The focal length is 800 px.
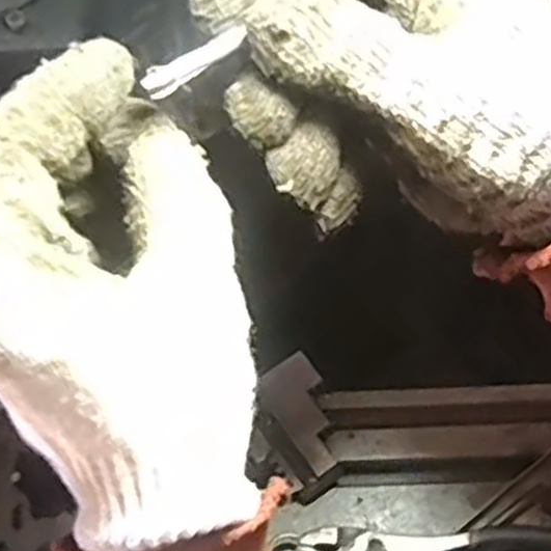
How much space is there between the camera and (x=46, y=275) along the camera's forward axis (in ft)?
0.745

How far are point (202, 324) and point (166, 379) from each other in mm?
20

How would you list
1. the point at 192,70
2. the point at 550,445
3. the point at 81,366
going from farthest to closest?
1. the point at 550,445
2. the point at 192,70
3. the point at 81,366

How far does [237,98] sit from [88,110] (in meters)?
0.048

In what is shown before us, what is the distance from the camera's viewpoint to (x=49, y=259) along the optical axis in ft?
0.745

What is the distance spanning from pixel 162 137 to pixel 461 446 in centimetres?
33.9

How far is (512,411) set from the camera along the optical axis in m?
0.511

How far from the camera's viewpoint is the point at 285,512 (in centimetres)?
50.5

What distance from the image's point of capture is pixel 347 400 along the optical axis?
52.9 centimetres

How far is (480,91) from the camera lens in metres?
0.244

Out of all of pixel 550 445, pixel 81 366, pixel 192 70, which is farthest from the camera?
pixel 550 445

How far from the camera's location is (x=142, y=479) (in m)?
0.226

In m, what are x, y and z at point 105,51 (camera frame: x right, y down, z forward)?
(-0.050, -0.066, 0.251)

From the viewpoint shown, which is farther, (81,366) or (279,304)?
(279,304)

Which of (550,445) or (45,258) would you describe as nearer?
(45,258)

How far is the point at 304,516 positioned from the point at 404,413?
95mm

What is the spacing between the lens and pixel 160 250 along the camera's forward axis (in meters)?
0.239

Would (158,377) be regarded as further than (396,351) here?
No

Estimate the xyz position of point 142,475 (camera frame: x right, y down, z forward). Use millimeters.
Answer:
(-37, 57, 226)

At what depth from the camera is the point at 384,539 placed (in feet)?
1.523

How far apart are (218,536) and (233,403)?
4.1 cm

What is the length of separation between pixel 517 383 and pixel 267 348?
0.167m

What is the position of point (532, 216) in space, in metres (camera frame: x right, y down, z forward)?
(0.087, -0.019, 0.269)
